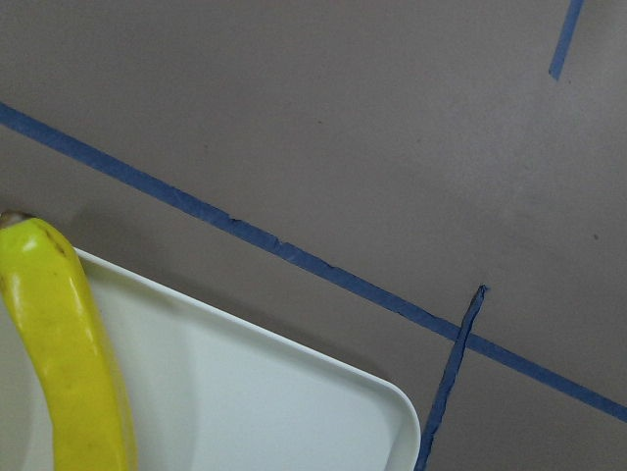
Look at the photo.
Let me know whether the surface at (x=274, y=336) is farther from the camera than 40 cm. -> no
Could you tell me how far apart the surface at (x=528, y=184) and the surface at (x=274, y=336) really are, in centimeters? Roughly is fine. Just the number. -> 21
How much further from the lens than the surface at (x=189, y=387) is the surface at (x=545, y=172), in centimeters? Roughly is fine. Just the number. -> 8
